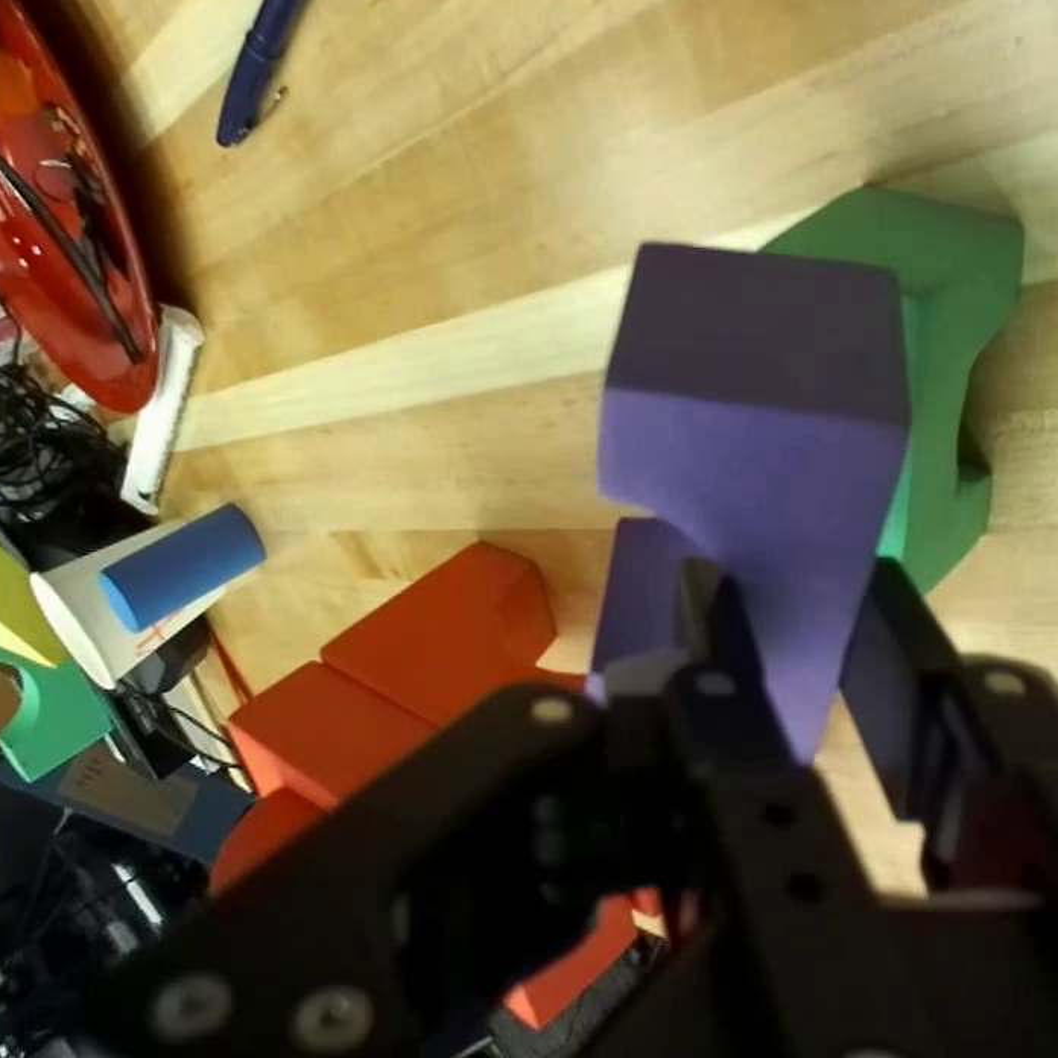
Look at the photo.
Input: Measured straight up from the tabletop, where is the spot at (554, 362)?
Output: 0.0 inches.
